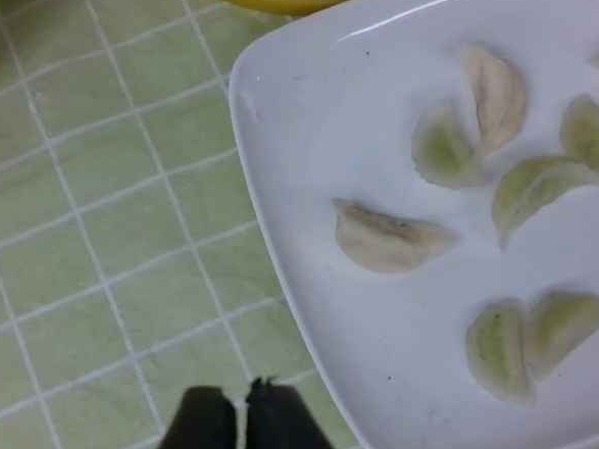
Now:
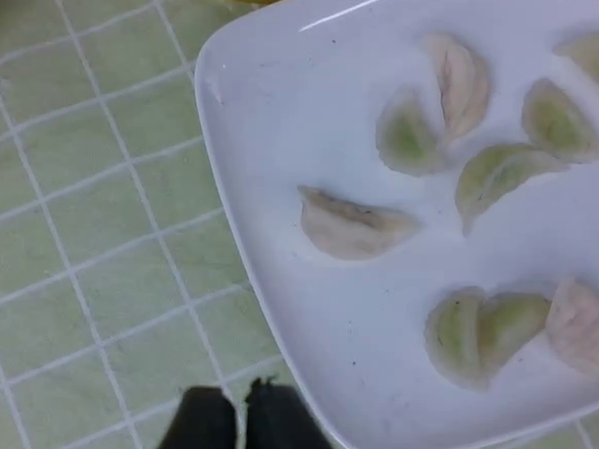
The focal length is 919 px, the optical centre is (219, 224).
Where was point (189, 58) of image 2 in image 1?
[223, 71]
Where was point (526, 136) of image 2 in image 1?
[563, 149]
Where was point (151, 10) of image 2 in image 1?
[185, 23]
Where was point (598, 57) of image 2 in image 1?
out of view
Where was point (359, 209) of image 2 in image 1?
[395, 223]
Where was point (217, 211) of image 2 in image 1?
[252, 224]
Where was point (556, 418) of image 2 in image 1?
[596, 435]
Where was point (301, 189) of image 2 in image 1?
[336, 202]
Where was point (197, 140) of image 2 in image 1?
[231, 152]
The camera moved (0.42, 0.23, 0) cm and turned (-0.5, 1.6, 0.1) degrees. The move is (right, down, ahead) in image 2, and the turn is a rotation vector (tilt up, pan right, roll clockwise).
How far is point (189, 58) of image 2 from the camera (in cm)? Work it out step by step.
In image 1: (223, 71)
Lens distortion: small
Without the rotation = (223, 71) rotated by (0.5, -1.6, -0.1) degrees = (197, 63)
Shift in x = 197 - 189 = 8 px, too small to triangulate
Depth by eye ~ 47.9 cm
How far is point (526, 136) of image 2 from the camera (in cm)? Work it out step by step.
In image 1: (563, 149)
Lens distortion: small
Without the rotation = (563, 149) rotated by (0.5, -1.6, -0.1) degrees = (534, 141)
Shift in x = 534 - 526 = 8 px, too small to triangulate
Depth by eye ~ 45.7 cm
